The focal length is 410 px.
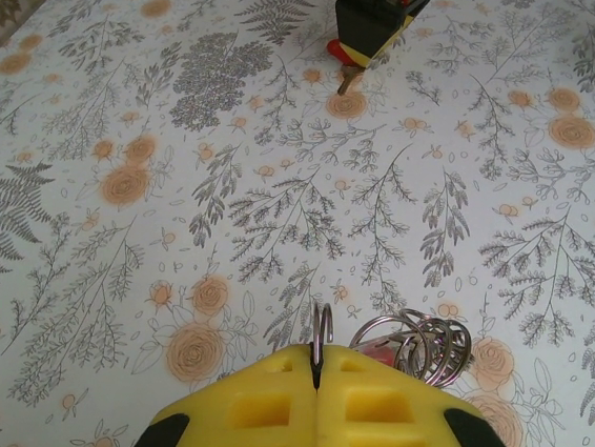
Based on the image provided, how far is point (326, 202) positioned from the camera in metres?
0.339

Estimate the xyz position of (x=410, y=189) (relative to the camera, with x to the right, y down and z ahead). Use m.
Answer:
(0.094, -0.028, 0.336)

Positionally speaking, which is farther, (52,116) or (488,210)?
(52,116)

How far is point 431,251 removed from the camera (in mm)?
305

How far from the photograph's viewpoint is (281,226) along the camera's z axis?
0.332m

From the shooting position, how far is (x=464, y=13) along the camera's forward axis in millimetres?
449

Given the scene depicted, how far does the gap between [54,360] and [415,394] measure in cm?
30.7

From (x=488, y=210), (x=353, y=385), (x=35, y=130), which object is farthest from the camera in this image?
(x=35, y=130)

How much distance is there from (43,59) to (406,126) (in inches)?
17.10

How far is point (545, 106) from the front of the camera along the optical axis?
1.201 feet

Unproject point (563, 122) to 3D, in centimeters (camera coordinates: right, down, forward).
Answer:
(23.8, -9.0, 35.4)

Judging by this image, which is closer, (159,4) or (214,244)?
(214,244)

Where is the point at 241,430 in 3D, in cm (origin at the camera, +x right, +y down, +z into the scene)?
(-0.8, 3.1, 6.1)

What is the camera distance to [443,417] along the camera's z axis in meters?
0.062

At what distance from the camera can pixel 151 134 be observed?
40.4 centimetres

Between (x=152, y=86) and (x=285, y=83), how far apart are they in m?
0.145

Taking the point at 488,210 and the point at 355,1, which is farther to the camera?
the point at 355,1

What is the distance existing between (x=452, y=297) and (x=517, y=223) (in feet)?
0.272

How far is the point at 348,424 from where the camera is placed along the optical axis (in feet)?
0.203

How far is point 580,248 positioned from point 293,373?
0.300 meters

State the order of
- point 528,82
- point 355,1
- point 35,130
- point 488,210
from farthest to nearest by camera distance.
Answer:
point 35,130, point 528,82, point 355,1, point 488,210

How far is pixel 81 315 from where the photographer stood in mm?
312
